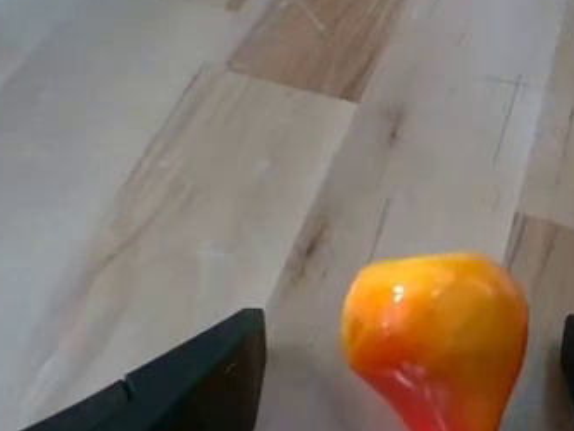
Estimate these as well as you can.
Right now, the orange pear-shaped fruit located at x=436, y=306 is 2.5 centimeters from the gripper tips.
